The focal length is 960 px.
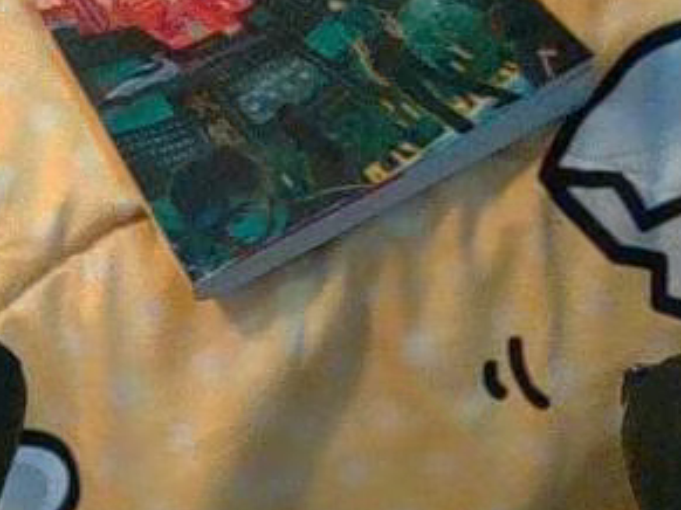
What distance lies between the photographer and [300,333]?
1.032 ft

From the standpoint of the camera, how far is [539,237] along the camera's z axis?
0.319 m

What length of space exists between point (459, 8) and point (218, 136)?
0.295 ft

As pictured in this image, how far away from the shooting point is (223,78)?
1.085ft

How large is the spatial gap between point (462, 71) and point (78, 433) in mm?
176

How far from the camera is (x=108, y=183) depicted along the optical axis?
0.324 meters

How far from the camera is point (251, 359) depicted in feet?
1.031

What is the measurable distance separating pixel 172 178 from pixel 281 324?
60 mm

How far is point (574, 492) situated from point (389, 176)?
137 millimetres

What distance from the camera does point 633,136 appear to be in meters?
0.320

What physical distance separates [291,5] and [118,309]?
12.2 cm

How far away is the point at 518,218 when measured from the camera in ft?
1.049

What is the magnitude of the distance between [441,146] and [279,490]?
130 millimetres

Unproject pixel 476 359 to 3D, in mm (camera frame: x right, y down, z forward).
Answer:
(44, 35, 324)

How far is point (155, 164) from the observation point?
12.41 inches

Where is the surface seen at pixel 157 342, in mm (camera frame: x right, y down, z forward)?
(-61, 30, 316)

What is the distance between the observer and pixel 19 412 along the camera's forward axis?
0.099 meters

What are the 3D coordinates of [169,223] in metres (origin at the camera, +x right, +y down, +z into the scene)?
(-0.055, -0.010, 0.303)
